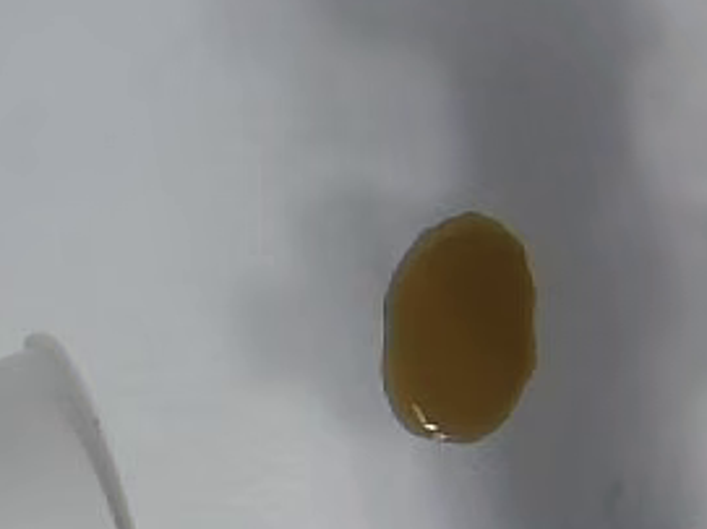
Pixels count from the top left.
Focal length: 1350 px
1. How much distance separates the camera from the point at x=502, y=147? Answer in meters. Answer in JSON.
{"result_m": 0.360}
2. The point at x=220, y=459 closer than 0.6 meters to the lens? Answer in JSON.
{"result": true}
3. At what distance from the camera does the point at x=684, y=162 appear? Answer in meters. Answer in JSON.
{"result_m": 0.392}
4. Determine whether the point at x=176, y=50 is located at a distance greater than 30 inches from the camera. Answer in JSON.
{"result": false}
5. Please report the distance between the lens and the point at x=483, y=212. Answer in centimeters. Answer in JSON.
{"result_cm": 35.5}
